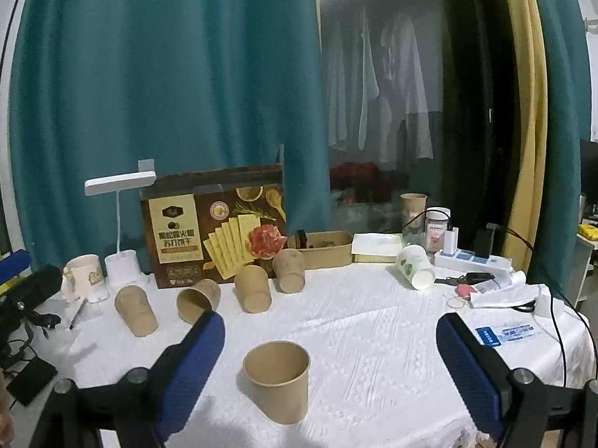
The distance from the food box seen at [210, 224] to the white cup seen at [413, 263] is 45 centimeters.
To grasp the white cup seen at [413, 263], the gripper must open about 7 centimeters.
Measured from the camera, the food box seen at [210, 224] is 62 centimeters away.
